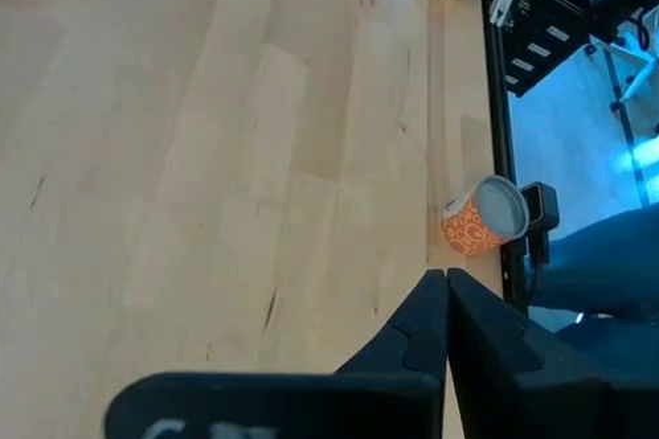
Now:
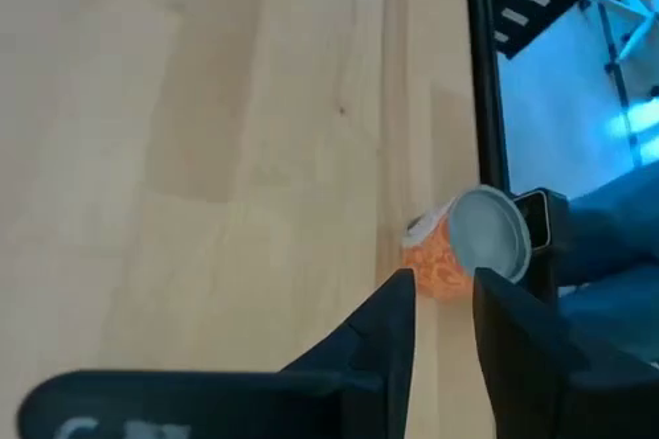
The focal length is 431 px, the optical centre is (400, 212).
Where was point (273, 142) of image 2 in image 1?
[362, 146]
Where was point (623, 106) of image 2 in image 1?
[629, 143]
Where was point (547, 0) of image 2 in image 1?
[548, 52]
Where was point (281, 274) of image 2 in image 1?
[369, 227]
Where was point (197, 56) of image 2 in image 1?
[316, 92]
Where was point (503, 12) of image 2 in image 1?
[513, 61]
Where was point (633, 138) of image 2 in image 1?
[638, 172]
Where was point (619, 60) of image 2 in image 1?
[624, 99]
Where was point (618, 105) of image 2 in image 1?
[624, 141]
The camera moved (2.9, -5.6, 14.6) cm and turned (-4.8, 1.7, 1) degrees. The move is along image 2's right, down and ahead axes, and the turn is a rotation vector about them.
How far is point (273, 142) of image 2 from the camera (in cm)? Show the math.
Match in image 1: (362, 146)
Lens distortion: small
With the camera's turn undone = (362, 146) rotated by (4.8, -1.7, -1) degrees = (347, 109)
Disparity in x = 347 − 273 = 74 px
Pixels from centre = 347 − 400 = -53 px
Depth = (focal length × move right − pixels from centre × move ahead) ÷ disparity = (431 × 2.9 − (-53) × 14.6) ÷ 74 = (1249.9 − (-773.8)) ÷ 74 = 2023.7 ÷ 74 = 27.3 cm
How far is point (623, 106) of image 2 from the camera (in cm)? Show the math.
Match in image 1: (629, 143)
Lens distortion: small
With the camera's turn undone = (629, 143) rotated by (4.8, -1.7, -1) degrees = (615, 103)
Disparity in x = 615 − 623 = -8 px, too small to triangulate
Depth ≈ 233.4 cm
